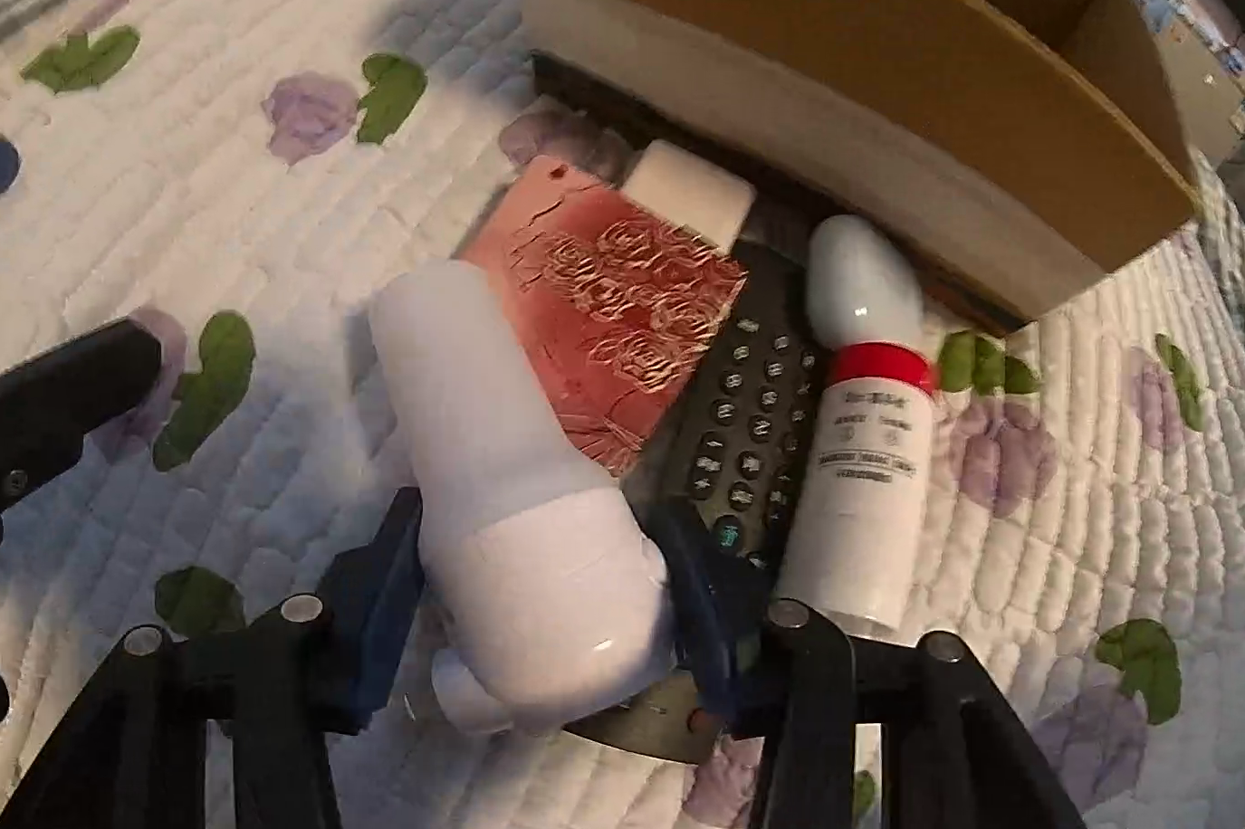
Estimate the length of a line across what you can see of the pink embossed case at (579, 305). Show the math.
Actual size ~ 7.1 cm
Edges: (476, 238), (690, 377)
Size in the image = sqrt((690 - 476)**2 + (377 - 238)**2) = 255 px
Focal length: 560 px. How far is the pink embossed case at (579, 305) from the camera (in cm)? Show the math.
Distance = focal length * actual size / size in the image = 560 * 7.1 / 255 = 15.6 cm
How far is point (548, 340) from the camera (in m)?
0.149
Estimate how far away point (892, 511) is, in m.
0.117
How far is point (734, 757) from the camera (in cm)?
11.3
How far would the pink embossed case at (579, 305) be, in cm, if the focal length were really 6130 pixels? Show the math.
Distance = focal length * actual size / size in the image = 6130 * 7.1 / 255 = 170.7 cm
